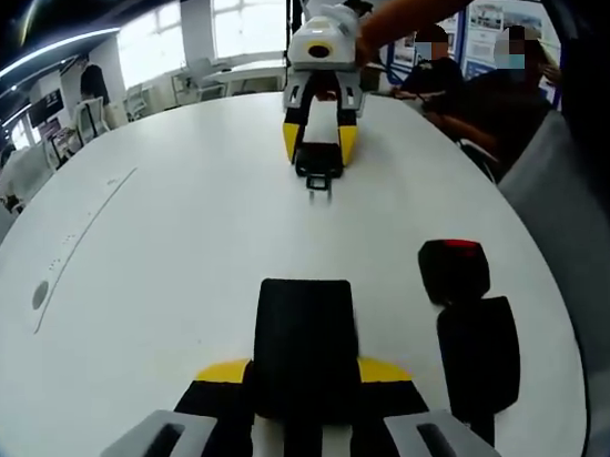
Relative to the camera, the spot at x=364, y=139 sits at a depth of 33.8 centimeters.
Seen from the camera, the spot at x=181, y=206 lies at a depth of 22.4 centimeters.
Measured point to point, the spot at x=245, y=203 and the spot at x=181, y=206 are 7.3 centimeters apart.
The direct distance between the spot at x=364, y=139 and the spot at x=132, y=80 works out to 513.6 centimeters.
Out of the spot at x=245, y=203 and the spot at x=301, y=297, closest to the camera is the spot at x=301, y=297.
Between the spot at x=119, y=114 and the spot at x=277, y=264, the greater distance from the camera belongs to the spot at x=119, y=114.
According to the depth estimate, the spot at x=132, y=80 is 293.6 centimeters from the camera.
